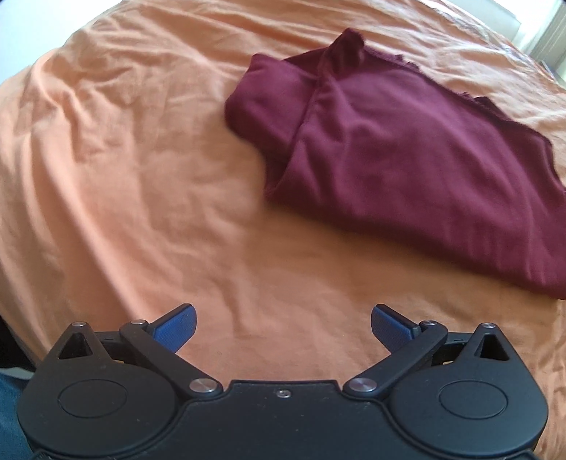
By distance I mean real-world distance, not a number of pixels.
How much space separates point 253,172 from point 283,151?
3.2 centimetres

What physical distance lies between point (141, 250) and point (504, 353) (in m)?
0.233

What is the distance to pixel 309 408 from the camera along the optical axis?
0.169 feet

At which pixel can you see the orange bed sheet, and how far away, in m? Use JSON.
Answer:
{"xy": [134, 172], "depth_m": 0.228}

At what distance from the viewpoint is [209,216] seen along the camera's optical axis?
21.4 centimetres

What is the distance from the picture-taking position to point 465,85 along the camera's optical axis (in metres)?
0.318

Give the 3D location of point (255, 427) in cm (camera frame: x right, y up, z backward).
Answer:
(-0.6, -4.1, -4.5)

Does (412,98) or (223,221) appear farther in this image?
(412,98)

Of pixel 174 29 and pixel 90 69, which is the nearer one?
pixel 90 69

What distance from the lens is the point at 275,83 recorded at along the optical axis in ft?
0.825

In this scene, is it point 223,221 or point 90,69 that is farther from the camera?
point 90,69

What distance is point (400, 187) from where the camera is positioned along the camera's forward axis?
0.217 metres

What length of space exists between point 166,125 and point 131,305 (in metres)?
0.182

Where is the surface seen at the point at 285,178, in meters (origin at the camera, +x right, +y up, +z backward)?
(0.002, 0.039, -0.203)

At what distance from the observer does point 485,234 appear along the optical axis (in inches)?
8.47

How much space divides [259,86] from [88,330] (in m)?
0.252

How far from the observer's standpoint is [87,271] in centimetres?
17.1

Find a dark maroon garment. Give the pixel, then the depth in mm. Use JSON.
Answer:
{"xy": [400, 154], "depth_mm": 226}

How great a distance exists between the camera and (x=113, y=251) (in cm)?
18.9
